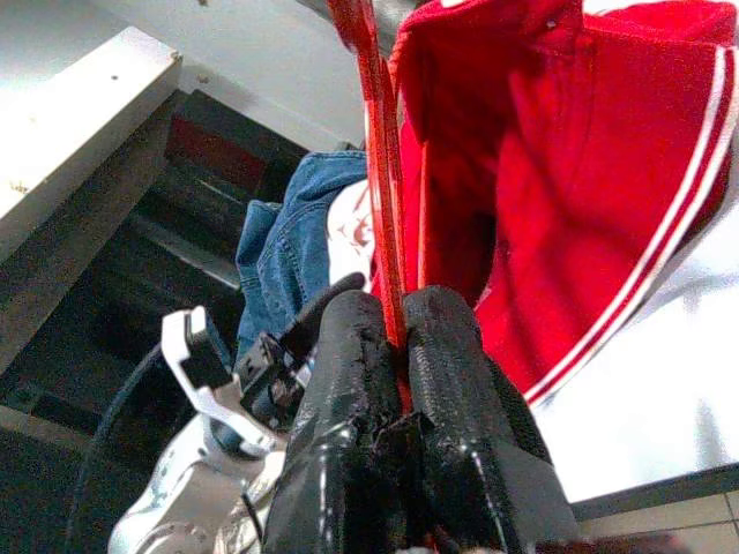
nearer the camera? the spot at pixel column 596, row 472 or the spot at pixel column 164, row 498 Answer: the spot at pixel column 596, row 472
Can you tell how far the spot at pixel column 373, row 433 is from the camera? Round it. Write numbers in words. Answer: six centimetres
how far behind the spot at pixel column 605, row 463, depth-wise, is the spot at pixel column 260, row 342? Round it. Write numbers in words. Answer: thirteen centimetres
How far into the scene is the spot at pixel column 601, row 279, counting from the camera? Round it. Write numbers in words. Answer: twenty-two centimetres
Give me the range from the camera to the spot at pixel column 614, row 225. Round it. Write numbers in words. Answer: twenty-two centimetres
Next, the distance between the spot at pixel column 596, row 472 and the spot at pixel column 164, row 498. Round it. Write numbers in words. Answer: twenty-six centimetres
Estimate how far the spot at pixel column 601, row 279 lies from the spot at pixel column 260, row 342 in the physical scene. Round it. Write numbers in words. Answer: twenty-one centimetres
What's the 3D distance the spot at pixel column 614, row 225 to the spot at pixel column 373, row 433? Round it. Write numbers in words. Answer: twenty centimetres
